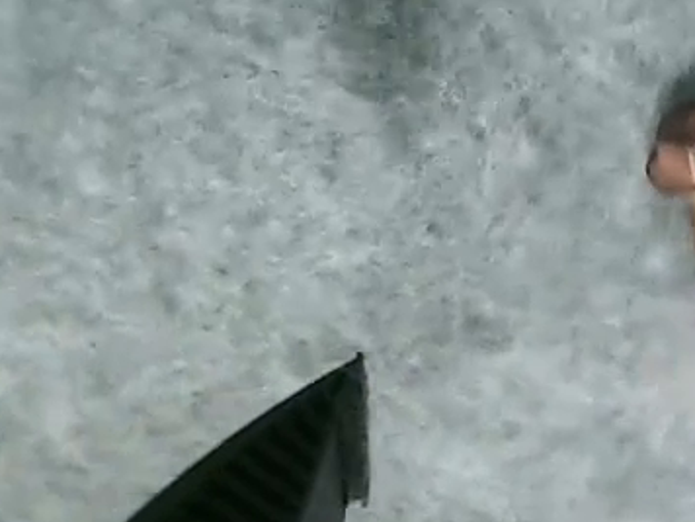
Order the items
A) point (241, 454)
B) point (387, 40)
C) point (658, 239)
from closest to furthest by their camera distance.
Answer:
point (241, 454)
point (387, 40)
point (658, 239)

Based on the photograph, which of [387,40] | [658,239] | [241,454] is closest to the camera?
[241,454]

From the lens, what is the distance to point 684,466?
19.1cm

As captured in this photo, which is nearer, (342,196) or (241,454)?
(241,454)

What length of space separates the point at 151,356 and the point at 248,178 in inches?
1.53

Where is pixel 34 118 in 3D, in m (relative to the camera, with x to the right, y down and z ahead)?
(-0.050, -0.023, 0.144)

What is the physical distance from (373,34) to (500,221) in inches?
1.65

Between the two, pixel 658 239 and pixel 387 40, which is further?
pixel 658 239

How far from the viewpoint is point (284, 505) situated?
103mm

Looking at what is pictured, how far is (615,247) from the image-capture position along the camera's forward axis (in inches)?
6.54

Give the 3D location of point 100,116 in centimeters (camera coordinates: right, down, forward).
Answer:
(-4.0, -2.3, 14.5)

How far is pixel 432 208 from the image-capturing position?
158 millimetres

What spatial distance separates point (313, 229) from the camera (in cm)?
15.7

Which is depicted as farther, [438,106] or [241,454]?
[438,106]

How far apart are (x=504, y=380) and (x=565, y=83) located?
0.061m

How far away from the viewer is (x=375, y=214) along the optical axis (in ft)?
0.516

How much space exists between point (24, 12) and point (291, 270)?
0.060 m

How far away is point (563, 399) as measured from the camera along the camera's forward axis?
180 millimetres

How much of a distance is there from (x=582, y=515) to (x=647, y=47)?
10.3cm

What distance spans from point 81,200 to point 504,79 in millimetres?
74

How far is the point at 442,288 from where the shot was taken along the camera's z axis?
0.542 ft

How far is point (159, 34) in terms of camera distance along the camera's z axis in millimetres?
141

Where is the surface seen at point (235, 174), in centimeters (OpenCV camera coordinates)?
(-1.9, -1.5, 15.1)
